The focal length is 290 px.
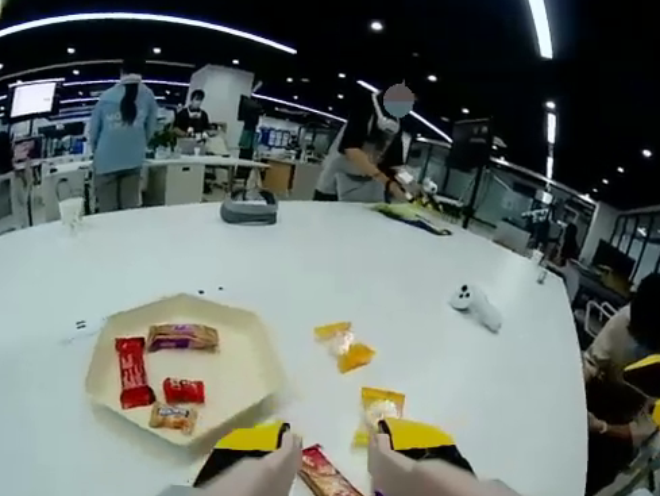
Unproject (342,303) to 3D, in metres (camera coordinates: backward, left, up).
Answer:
(-0.469, -0.020, -0.092)

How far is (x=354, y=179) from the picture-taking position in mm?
1558

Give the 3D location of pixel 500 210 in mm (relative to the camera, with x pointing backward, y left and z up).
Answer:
(-4844, -3300, 839)

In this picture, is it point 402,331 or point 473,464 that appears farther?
point 402,331

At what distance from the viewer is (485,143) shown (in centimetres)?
155.5

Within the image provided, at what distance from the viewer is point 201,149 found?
334.8 centimetres

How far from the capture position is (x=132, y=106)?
138.1 centimetres

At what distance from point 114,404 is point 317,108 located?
6.705 meters

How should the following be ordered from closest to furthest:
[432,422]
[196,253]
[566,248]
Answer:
1. [432,422]
2. [196,253]
3. [566,248]

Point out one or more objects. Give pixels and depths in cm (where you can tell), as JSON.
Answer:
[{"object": "grey case", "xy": [249, 208], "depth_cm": 77.7}, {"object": "white controller", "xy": [477, 306], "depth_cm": 51.6}, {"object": "long red pack", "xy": [130, 370], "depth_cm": 20.9}, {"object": "yellow pack", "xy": [375, 402], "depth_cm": 25.7}, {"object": "white table", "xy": [8, 358]}, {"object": "brown bar", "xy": [182, 338], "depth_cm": 27.6}]

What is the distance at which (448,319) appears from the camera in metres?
0.493

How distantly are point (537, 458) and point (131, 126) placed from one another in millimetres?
2269

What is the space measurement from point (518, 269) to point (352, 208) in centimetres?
82.5

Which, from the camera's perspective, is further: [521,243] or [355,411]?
[521,243]

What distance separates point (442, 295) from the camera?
60.0cm

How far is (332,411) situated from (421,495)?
22.2 cm

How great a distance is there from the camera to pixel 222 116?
476.8 centimetres

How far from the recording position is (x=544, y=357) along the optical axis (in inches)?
16.55
